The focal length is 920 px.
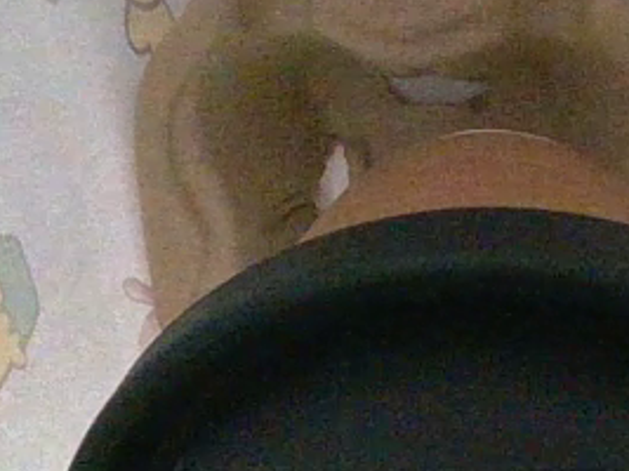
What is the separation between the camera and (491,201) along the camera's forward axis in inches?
4.22

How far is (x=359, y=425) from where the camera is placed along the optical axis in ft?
0.229

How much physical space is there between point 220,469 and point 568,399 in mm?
29

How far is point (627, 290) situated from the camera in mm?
72

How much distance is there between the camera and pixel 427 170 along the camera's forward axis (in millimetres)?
121

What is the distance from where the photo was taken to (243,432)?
78mm

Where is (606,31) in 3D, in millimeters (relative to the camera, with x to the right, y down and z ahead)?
(47, -33, 146)

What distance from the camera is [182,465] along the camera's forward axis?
0.083 metres

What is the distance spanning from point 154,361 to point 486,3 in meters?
0.088

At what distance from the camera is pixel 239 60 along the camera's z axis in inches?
6.06

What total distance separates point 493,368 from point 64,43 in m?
0.122

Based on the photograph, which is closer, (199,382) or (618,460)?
(618,460)

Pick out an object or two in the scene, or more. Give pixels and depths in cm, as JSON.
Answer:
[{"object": "takeout coffee", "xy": [488, 443], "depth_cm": 6.4}]

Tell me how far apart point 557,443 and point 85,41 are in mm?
135

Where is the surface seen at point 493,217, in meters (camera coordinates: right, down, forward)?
(0.016, -0.002, 0.080)

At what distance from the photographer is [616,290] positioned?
0.072 m
